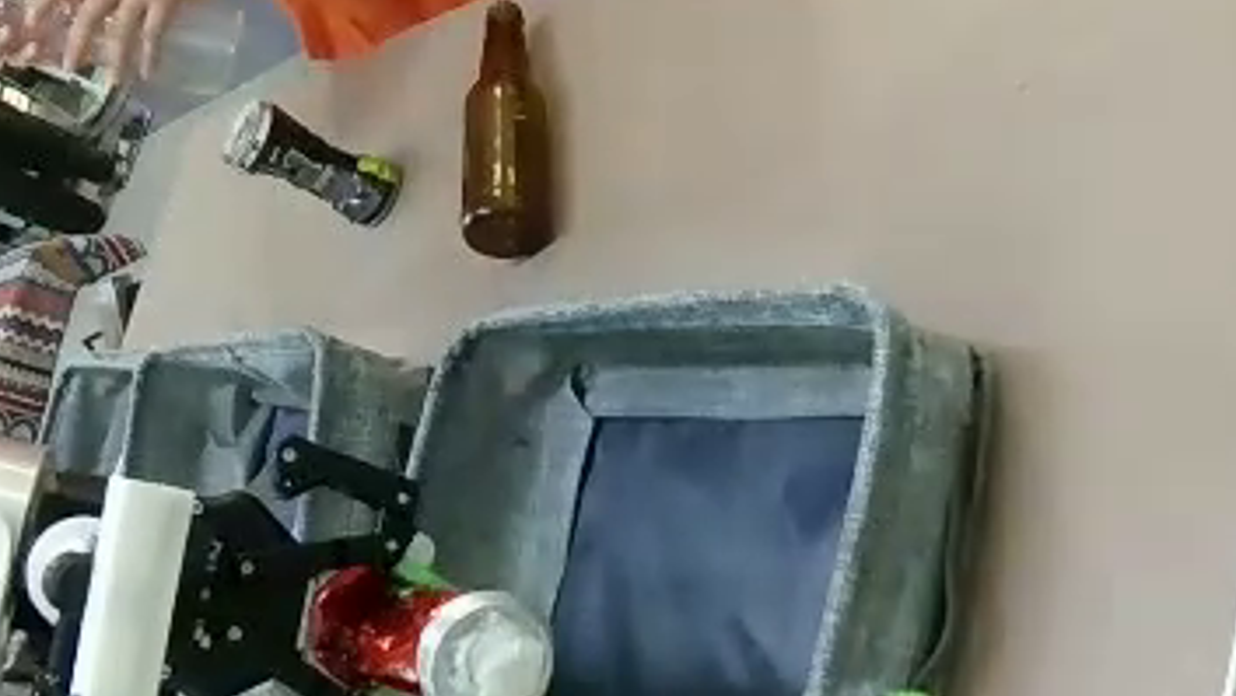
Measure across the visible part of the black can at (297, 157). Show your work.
Real size ≈ 13.9 cm
Edge pixels: (235, 126), (395, 206)
Size in the image = √((395 − 235)² + (206 − 126)²) = 179 px
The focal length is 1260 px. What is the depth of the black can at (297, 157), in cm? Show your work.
Distance = focal length × real size ÷ size in the image = 1260 × 13.9 ÷ 179 = 97.8 cm
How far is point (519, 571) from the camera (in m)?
0.671
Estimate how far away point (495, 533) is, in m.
0.677
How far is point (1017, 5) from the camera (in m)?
0.538
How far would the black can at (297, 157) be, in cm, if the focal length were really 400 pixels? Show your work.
Distance = focal length × real size ÷ size in the image = 400 × 13.9 ÷ 179 = 31.1 cm
